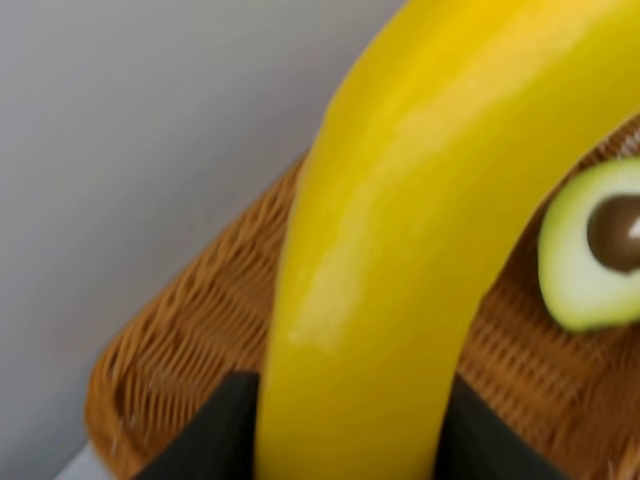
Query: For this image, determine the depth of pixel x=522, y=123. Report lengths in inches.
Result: about 2.8 inches
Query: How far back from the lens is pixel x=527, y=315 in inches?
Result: about 11.9 inches
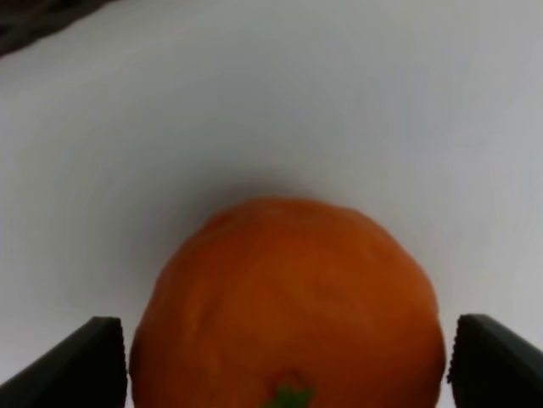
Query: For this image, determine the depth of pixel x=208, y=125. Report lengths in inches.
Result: about 5.7 inches
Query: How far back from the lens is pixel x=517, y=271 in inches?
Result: about 6.1 inches
